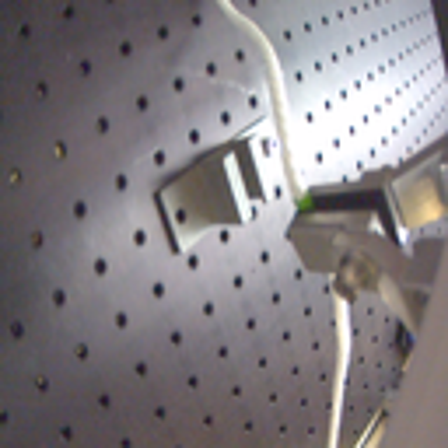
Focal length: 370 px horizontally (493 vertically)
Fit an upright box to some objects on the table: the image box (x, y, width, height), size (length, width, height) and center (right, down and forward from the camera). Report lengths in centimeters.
1. grey metal bracket: [158, 119, 122, 133], [8.9, 3.4, 3.0], [0.8, -1.9, 21.3] cm

